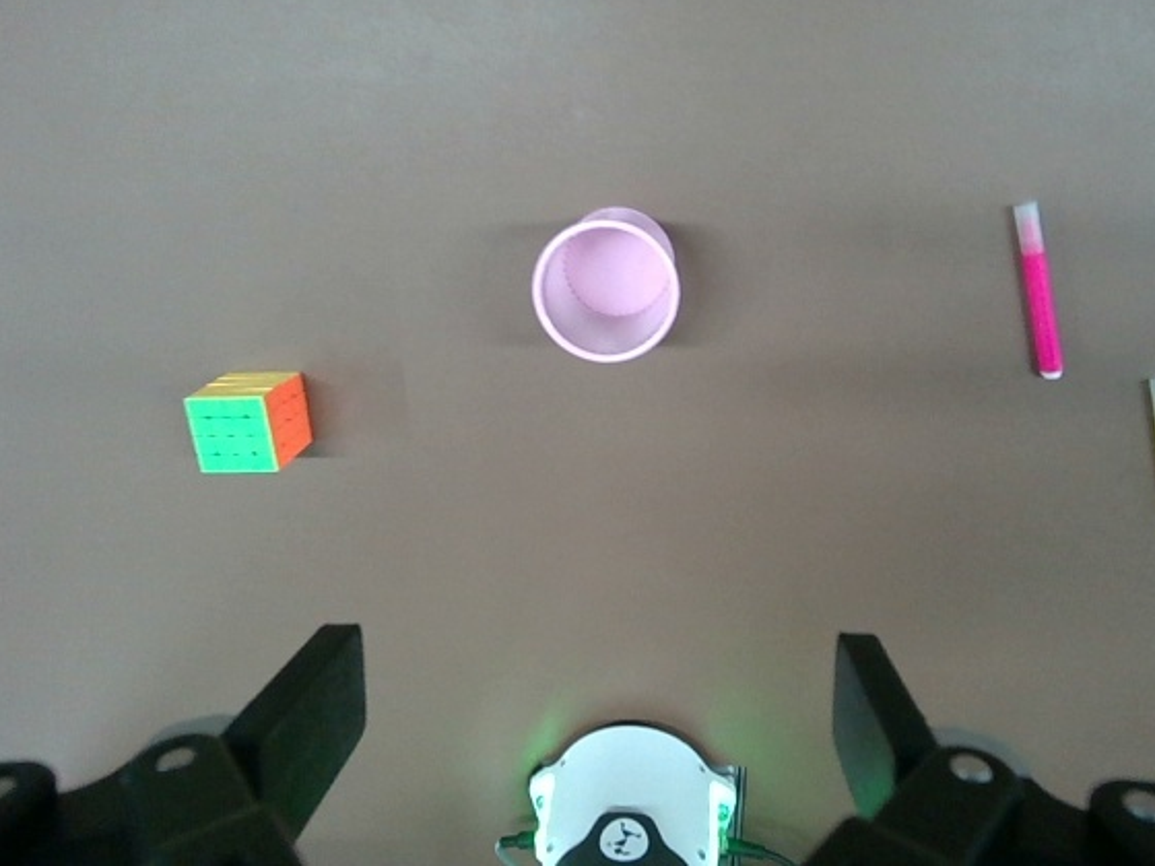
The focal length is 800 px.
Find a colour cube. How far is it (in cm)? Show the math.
Pixel: (246, 417)
Opposite edges: (245, 373), (250, 472)
Size in pixels = √((250 − 245)² + (472 − 373)²) = 99 px
True size ≈ 7.7 cm
Distance = focal length × true size / size in pixels = 800 × 7.7 / 99 = 62.2 cm
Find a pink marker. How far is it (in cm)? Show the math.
Pixel: (1026, 215)
Opposite edges: (1025, 203), (1052, 378)
Size in pixels = √((1052 − 1025)² + (378 − 203)²) = 177 px
True size ≈ 13.0 cm
Distance = focal length × true size / size in pixels = 800 × 13.0 / 177 = 58.8 cm
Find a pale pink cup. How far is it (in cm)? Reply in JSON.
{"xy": [605, 277], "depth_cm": 58.1}
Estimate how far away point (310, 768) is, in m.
0.129
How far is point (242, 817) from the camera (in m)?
0.087
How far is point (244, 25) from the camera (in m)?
0.545
